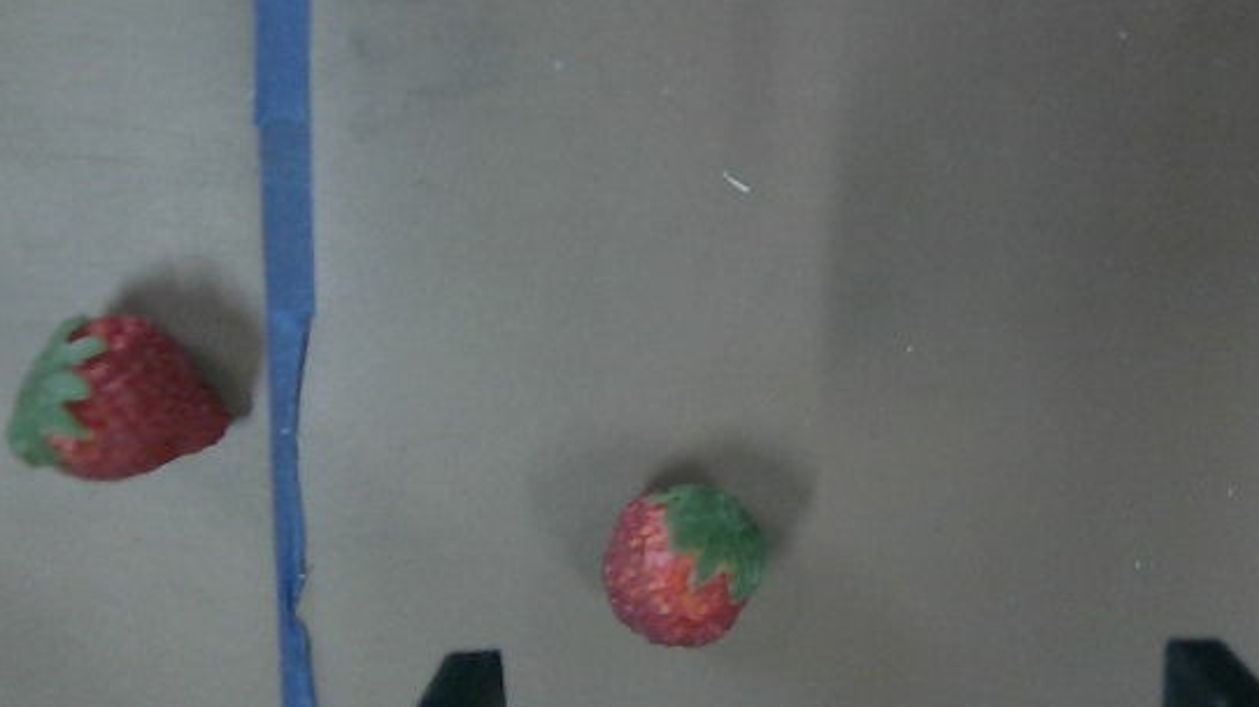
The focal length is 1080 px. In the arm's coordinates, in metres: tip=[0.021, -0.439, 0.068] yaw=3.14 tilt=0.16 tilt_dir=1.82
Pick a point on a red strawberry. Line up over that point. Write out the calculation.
Red strawberry: at (115, 403)
Where the gripper would land: (791, 459)
Offset right in the image ≈ -0.124 m
Offset up in the image ≈ 0.029 m
Image right, in the arm's axes = (cos(yaw), sin(yaw)) = (cos(3.14), sin(3.14)) = (-1.000, 0.002)
Image up, in the arm's axes = (-sin(yaw), cos(yaw)) = (-0.002, -1.000)
Move = offset right × image right + offset up × image up = -0.124 × (-1.000, 0.002) + 0.029 × (-0.002, -1.000) = (0.124, -0.029) m
Goal = tip + move = (0.021, -0.439) + (0.124, -0.029) = (0.145, -0.468) m
Distance to move = √(0.124² + (-0.029)²) = 0.127 m
Lined up already (within 0.02 m)? 0.127 ≥ 0.02, so no
